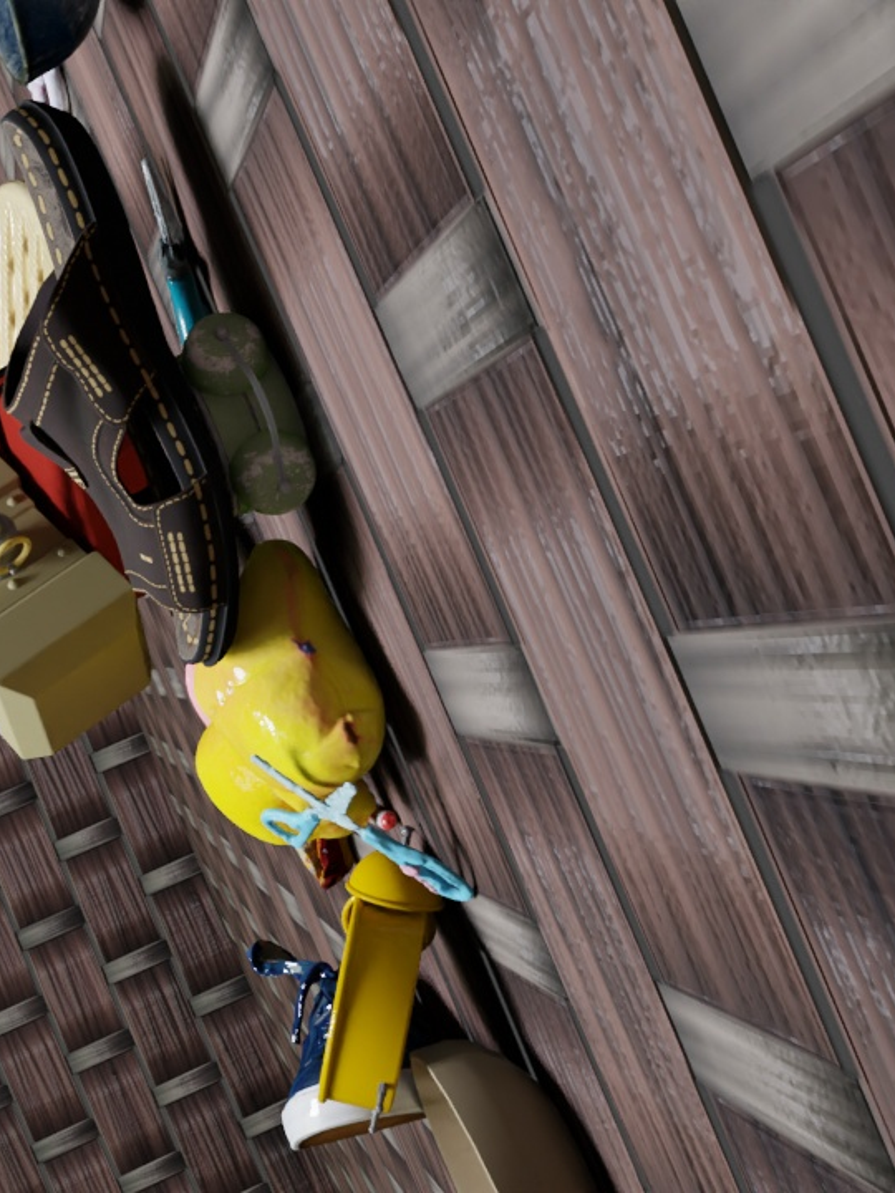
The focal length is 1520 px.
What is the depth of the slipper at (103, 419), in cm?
68.8
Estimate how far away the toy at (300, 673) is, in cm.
79.8
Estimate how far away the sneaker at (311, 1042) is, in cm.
97.0
